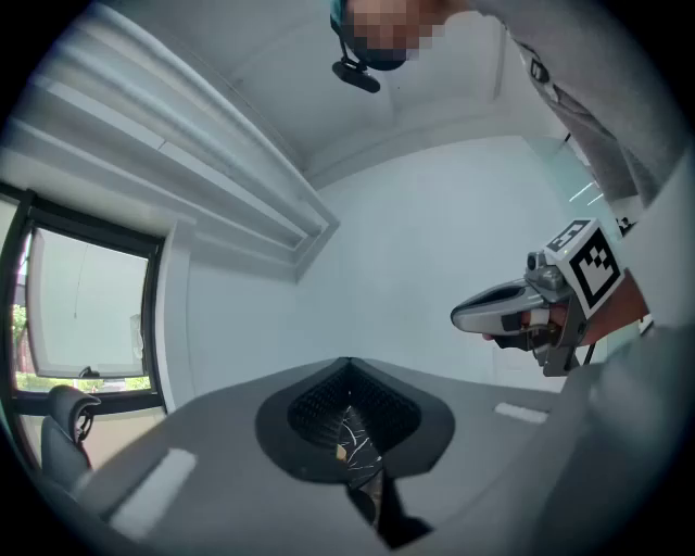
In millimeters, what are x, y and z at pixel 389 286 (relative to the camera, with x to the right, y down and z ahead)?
(316, 65, 1145)

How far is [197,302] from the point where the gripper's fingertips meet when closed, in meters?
0.953

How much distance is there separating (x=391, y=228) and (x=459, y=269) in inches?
22.01

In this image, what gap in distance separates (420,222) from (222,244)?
1.331 meters

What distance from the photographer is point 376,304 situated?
1.173 meters

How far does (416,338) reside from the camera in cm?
104.6

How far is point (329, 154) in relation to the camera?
1407mm

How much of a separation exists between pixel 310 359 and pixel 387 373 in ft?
4.866

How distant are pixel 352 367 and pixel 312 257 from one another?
137.1 centimetres

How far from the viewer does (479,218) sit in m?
0.908

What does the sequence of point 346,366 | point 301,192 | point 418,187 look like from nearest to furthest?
1. point 346,366
2. point 301,192
3. point 418,187

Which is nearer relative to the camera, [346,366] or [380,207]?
[346,366]

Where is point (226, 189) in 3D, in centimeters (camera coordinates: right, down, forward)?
(-63.4, -46.9, 70.3)

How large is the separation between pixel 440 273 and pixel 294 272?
1.206m

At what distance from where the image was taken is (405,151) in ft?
3.679

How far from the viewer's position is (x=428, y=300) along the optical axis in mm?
1031

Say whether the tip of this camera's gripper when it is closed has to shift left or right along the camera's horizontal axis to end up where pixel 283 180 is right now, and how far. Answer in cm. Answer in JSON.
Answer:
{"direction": "left", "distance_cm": 35.8}

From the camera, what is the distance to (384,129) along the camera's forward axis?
1.183 metres

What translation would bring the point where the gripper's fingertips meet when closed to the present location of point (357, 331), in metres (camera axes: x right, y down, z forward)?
(0.090, 0.366, 1.104)

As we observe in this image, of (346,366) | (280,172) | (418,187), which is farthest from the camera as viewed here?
(418,187)

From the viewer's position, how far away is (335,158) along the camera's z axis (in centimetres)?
137.8

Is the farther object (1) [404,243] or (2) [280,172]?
(1) [404,243]

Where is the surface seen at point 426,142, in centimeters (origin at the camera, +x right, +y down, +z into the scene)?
(67.3, -111.7, 105.2)

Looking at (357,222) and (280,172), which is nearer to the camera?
(280,172)

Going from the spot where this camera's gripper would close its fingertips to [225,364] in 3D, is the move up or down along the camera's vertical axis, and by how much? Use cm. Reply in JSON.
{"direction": "down", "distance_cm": 42.5}

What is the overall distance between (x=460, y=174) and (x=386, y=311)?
118.8cm

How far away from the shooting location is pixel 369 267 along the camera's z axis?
1209mm
